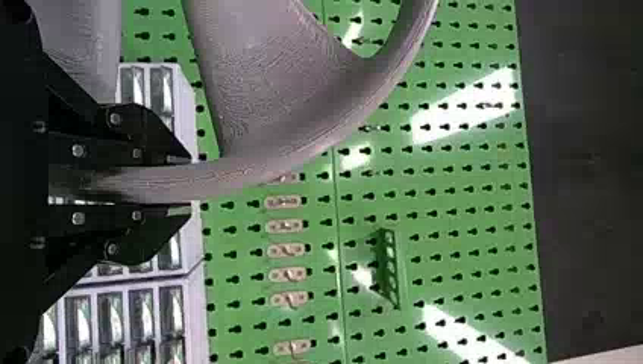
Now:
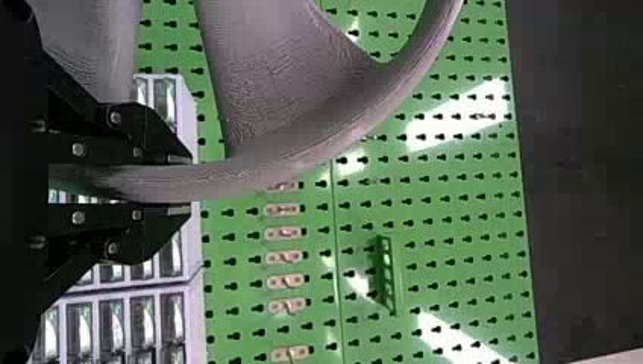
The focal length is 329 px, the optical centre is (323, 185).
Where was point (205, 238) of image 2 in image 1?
[206, 231]
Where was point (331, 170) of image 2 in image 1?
[333, 161]
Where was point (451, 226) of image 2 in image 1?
[455, 219]
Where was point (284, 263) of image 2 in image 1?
[286, 256]
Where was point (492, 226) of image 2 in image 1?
[498, 218]
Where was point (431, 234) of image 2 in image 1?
[435, 226]
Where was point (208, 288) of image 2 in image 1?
[209, 281]
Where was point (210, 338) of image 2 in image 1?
[211, 331]
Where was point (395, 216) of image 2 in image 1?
[398, 208]
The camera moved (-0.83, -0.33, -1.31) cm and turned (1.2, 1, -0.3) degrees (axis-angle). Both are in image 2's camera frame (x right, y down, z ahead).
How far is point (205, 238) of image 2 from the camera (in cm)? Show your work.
In image 1: (206, 231)
Lens distortion: small
Without the rotation = (206, 231) rotated by (-1.2, -1, 0.3) degrees = (199, 238)
Parallax in x = 199 - 205 = -6 px, too small to triangulate
Depth ≈ 65.5 cm
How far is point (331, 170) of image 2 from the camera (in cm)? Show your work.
In image 1: (333, 161)
Lens distortion: small
Without the rotation = (333, 161) rotated by (-1.2, -1, 0.3) degrees = (327, 168)
Parallax in x = 327 - 331 = -4 px, too small to triangulate
Depth ≈ 70.7 cm
